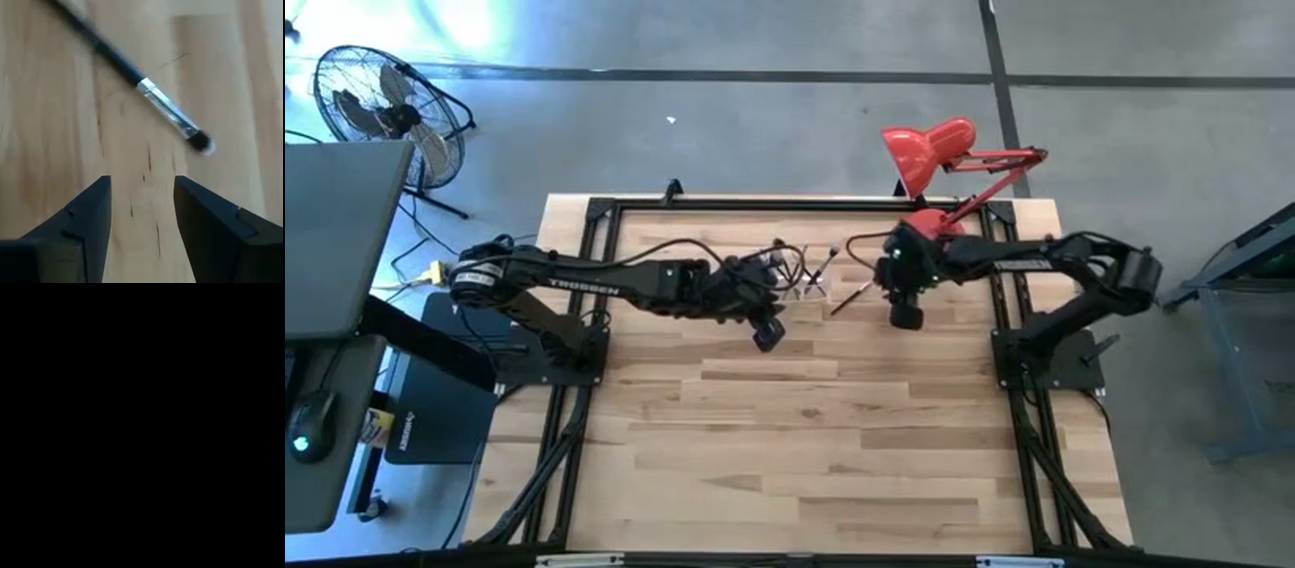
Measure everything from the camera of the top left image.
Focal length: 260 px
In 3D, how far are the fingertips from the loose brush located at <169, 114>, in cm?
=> The loose brush located at <169, 114> is 5.0 centimetres away.
